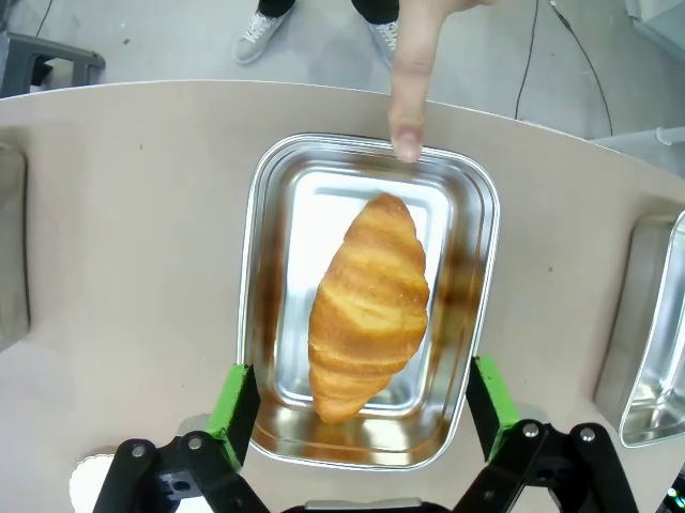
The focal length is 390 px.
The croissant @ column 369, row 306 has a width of 6.6 centimeters.
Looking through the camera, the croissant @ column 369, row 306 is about 20.4 centimeters away.
